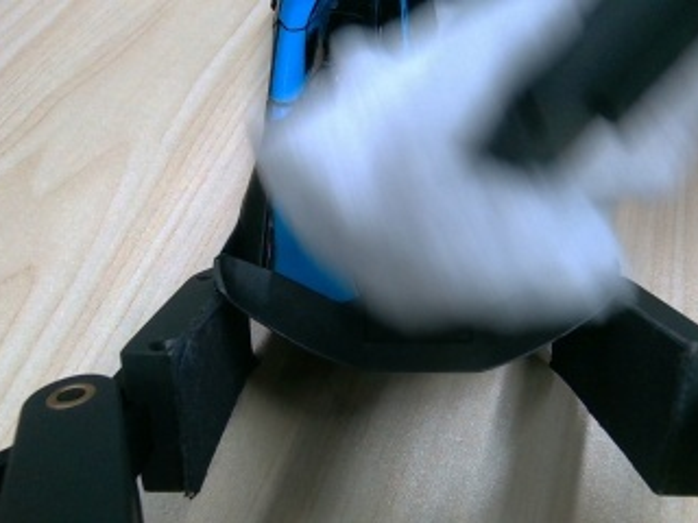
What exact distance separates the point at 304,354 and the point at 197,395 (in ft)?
0.134

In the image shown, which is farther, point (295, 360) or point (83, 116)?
point (83, 116)

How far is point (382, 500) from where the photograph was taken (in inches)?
3.68

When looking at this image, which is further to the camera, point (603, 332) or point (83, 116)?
point (83, 116)

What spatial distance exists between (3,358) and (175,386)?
74 millimetres

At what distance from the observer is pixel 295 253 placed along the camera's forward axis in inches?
3.05

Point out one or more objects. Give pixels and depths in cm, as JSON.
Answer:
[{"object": "wipe", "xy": [446, 219], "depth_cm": 5.1}]

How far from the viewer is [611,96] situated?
0.060 meters

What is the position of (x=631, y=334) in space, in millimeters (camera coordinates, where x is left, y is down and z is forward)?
(-40, 10, 66)

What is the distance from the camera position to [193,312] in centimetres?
7.1

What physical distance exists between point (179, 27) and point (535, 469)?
0.164m

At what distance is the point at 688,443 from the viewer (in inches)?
2.33

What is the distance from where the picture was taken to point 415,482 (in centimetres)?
9.5

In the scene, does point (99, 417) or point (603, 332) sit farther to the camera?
point (603, 332)

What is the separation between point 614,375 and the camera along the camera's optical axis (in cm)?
7.1

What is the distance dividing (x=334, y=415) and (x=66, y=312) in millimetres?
68

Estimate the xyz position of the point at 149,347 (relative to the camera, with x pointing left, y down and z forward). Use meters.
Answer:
(0.026, 0.011, 0.063)

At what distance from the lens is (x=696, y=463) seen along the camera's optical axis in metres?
0.060
